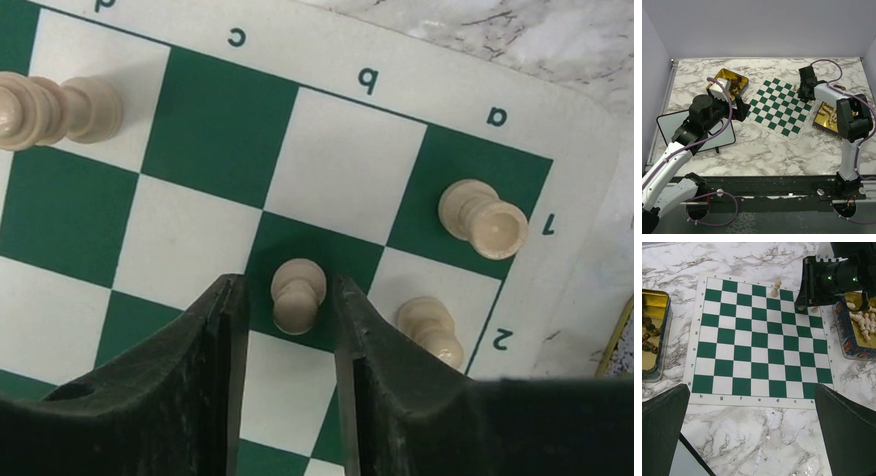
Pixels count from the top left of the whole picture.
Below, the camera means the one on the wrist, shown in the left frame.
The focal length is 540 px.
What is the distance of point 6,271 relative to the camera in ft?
0.535

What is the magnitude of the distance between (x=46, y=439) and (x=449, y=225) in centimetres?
12.5

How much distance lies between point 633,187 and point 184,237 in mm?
131

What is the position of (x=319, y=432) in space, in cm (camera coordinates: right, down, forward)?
(0.0, 6.1, 17.4)

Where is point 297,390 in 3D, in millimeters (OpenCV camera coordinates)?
(-6, 47, 171)

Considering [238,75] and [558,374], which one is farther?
[558,374]

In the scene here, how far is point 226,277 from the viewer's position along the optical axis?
0.457 feet

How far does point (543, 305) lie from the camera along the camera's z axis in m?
0.163

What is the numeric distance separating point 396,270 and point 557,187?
0.169 feet

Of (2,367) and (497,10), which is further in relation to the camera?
(2,367)

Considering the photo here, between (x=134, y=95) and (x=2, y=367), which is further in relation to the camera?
(x=2, y=367)

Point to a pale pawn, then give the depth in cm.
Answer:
(299,291), 14.5 cm

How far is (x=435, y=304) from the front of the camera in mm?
161

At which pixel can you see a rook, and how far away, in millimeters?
(482, 218), 127 millimeters

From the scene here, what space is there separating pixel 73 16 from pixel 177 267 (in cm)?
7.6

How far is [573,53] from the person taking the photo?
0.147 m

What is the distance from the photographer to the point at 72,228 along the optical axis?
0.159 m

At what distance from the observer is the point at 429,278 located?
16.2cm

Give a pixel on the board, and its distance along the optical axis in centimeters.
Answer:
(62,215), 15.8 centimeters

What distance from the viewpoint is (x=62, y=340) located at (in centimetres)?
16.8
